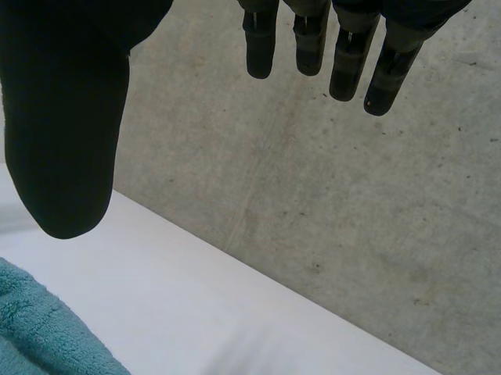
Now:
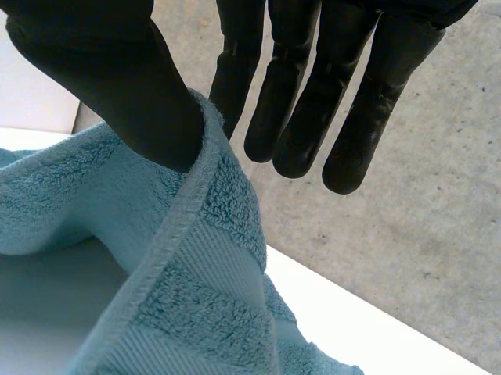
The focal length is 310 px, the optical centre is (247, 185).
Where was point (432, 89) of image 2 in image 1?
[414, 127]
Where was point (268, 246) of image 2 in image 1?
[264, 275]
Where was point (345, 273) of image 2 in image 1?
[339, 301]
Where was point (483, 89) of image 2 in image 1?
[459, 128]
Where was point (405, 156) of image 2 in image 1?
[392, 189]
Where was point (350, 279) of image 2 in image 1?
[344, 306]
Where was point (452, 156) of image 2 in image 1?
[435, 189]
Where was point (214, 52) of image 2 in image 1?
[210, 90]
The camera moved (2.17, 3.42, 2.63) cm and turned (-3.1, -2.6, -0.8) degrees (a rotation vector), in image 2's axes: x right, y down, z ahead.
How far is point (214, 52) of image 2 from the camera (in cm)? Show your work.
In image 1: (210, 90)
Lens distortion: small
Corrected for the turn = (210, 90) rotated by (3.1, 2.6, 0.8) degrees = (225, 71)
Disparity in y = 71 - 52 = 19 px
Pixels from centre = 71 - 185 = -114 px
Depth = (focal length · move down - pixels from centre · move ahead) / disparity = (310 · 3.42 - (-114) · 2.63) / 19 = (1060.2 - (-299.82)) / 19 = 1360.02 / 19 = 71.6 cm
